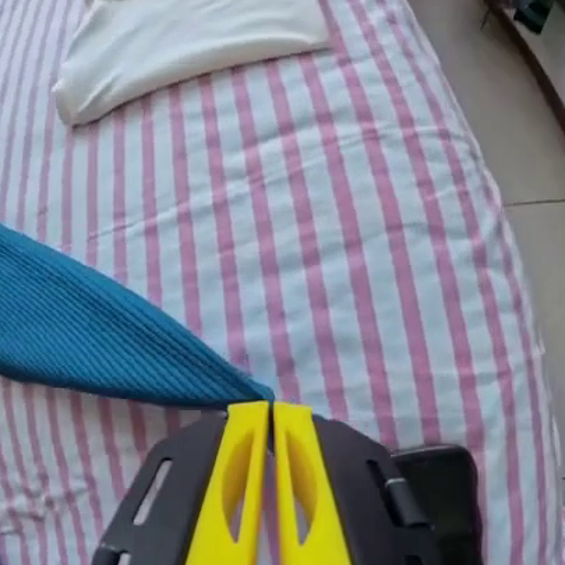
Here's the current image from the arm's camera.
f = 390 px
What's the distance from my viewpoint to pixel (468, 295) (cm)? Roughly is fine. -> 28
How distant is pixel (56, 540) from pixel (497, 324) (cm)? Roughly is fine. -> 45
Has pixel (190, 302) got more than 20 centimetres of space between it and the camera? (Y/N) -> Y
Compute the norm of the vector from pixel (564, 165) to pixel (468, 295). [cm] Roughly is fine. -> 90
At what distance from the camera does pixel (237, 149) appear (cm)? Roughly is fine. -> 34
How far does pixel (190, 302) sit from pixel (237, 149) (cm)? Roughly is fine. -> 14
